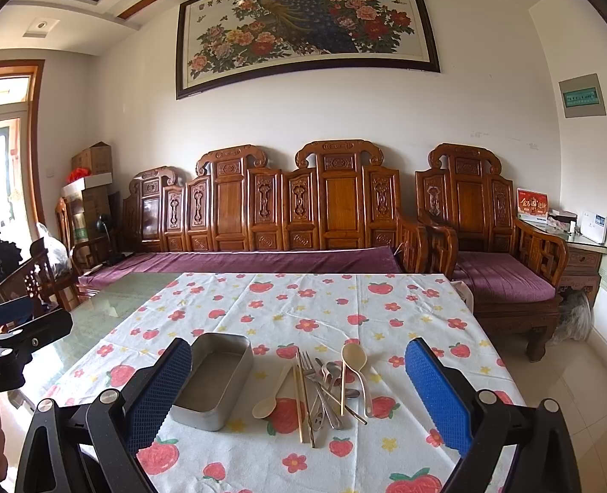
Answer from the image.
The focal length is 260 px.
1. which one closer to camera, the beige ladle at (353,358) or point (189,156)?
The beige ladle at (353,358)
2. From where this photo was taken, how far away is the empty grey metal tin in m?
About 0.445 m
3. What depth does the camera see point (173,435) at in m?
About 0.309 m
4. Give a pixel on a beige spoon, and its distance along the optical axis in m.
(264,409), 0.366 m
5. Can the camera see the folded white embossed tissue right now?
Nope
